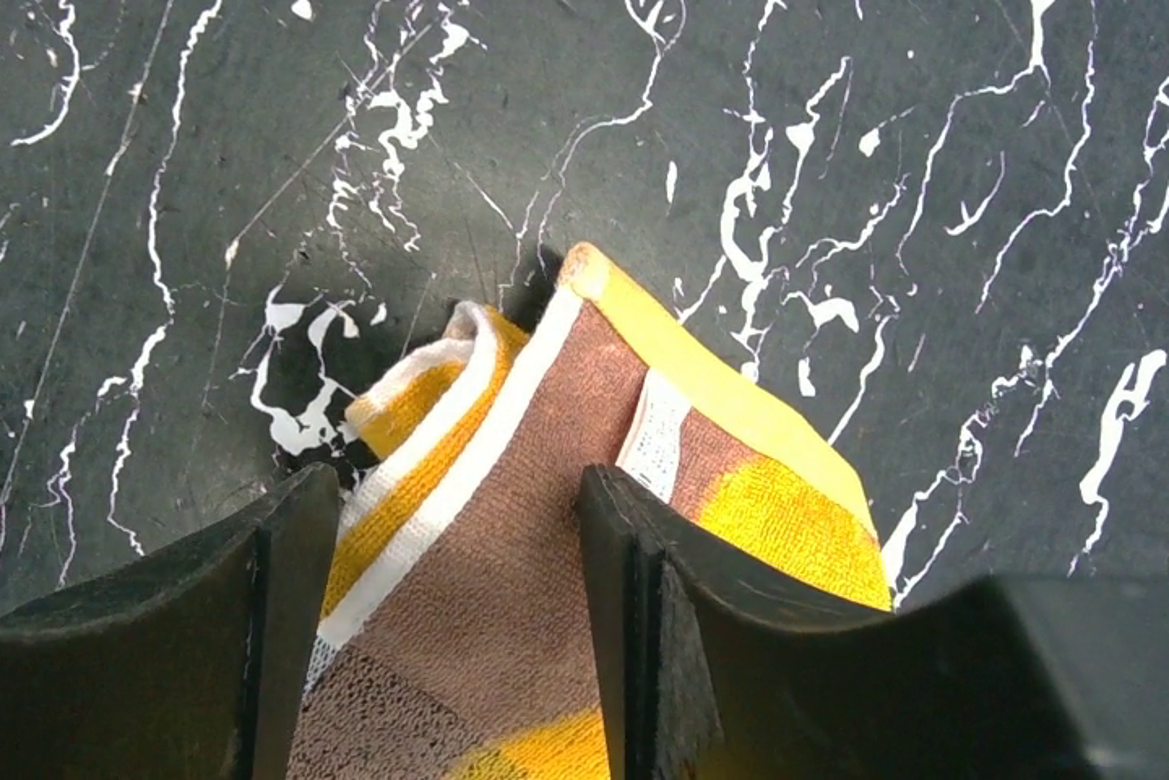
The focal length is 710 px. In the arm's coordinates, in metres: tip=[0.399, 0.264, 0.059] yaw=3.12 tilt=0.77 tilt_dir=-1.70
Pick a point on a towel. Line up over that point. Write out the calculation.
Towel: pixel (450, 694)
Going straight down, the gripper lands at: (457, 478)
Offset right in the image ≈ -0.002 m
Offset up in the image ≈ -0.046 m
Image right, in the arm's axes = (cos(yaw), sin(yaw)) = (cos(3.12), sin(3.12)) = (-1.000, 0.022)
Image up, in the arm's axes = (-sin(yaw), cos(yaw)) = (-0.022, -1.000)
Move = offset right * image right + offset up * image up = -0.002 * (-1.000, 0.022) + (-0.046) * (-0.022, -1.000) = (0.003, 0.046) m
Target = tip + move = (0.399, 0.264) + (0.003, 0.046) = (0.402, 0.310) m
Length of the move = sqrt(0.003^2 + 0.046^2) = 0.046 m
Already lined up (within 0.02 m)? 0.046 >= 0.02, so no
